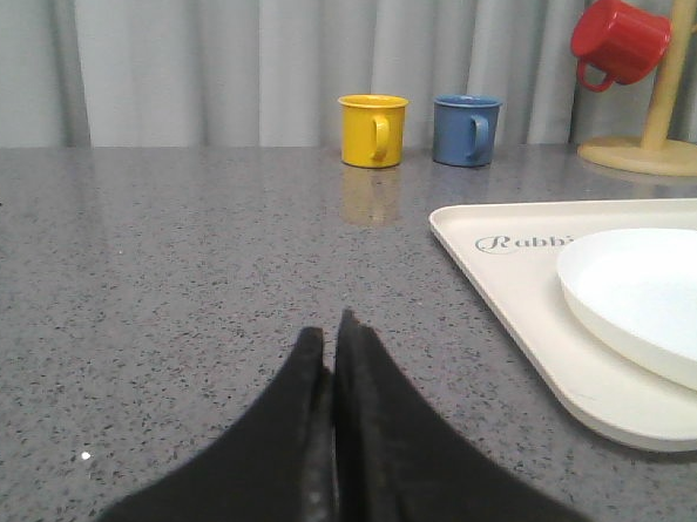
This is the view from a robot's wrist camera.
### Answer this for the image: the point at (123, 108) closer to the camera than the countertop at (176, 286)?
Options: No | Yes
No

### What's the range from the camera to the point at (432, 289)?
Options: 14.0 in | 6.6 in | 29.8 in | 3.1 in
14.0 in

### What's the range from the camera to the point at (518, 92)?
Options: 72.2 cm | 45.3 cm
72.2 cm

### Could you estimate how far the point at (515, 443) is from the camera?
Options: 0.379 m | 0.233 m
0.233 m

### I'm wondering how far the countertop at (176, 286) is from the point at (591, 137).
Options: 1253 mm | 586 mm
586 mm

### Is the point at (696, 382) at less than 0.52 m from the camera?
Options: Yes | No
Yes

